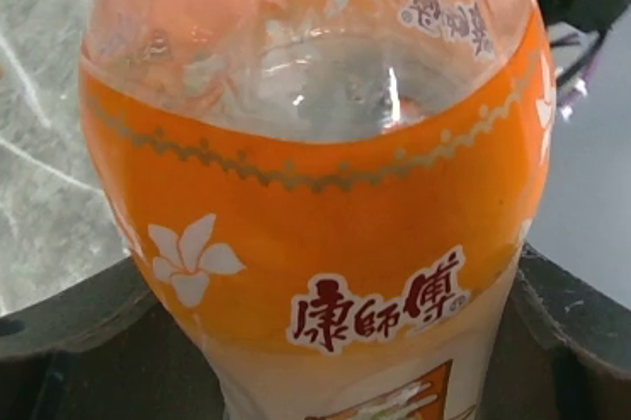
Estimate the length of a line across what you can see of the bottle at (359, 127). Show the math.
Real size ≈ 5.2 cm
Edge pixels: (84, 127), (550, 127)
Size in the image = 550 - 84 = 466 px
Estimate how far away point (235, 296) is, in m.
0.069
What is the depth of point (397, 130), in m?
0.063
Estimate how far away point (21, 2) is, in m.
0.312
